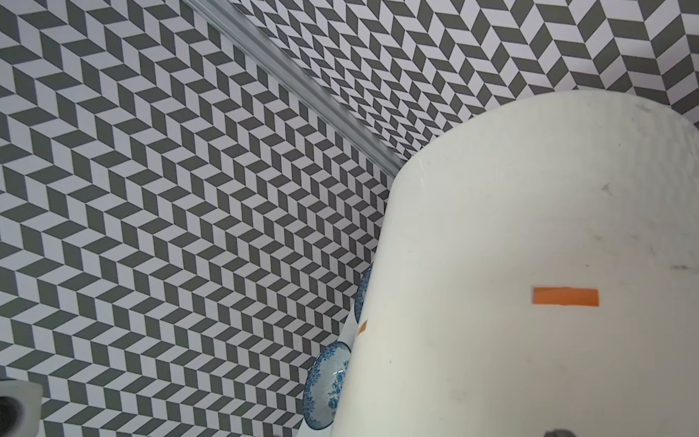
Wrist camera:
What's the z-distance of the spot at [48, 324] from the camera?
Answer: approximately 19.4 inches
What's the z-distance of the spot at [641, 310] from the camera?
Answer: approximately 4.3 inches
What's the z-distance of the spot at [396, 10] from the camera?
Answer: approximately 16.2 inches
What's the z-distance of the spot at [76, 231] from the camera?
Answer: approximately 19.9 inches
What's the z-distance of the spot at [611, 277] from the camera?
Answer: approximately 4.6 inches
